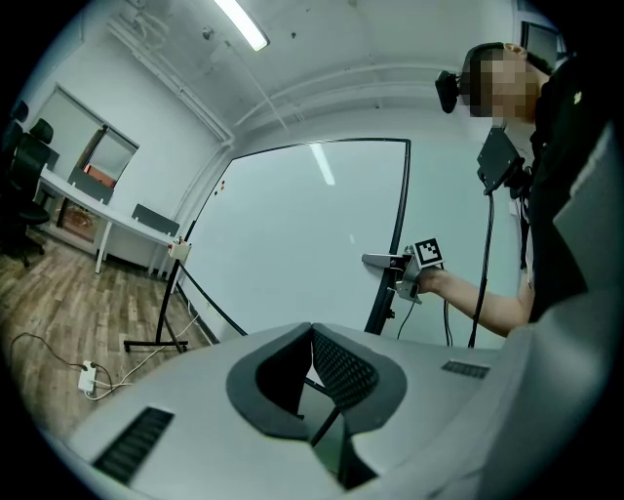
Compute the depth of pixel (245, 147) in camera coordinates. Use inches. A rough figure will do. Approx. 103 inches
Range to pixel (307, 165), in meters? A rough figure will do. Approx. 0.64 meters
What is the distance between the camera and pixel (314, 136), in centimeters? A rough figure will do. Approx. 175 centimeters
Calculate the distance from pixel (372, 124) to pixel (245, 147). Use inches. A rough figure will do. Approx. 100 inches
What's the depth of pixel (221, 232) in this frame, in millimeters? Approx. 710 millimeters
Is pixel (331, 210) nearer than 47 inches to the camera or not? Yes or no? Yes
